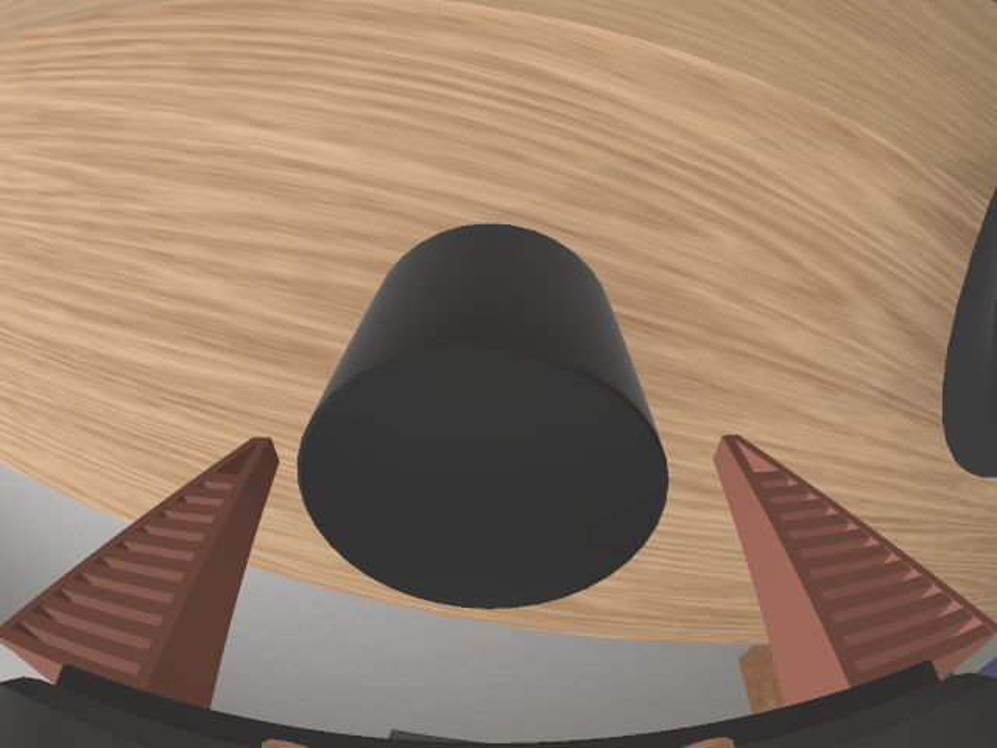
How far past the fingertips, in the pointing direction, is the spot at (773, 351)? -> 3.0 cm
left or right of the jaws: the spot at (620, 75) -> Right
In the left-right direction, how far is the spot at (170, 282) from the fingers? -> Left 8.0 cm
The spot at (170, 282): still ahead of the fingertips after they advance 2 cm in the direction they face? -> Yes
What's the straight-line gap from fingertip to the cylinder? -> 2.8 cm
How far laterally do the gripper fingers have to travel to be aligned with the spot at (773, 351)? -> Right 6.8 cm
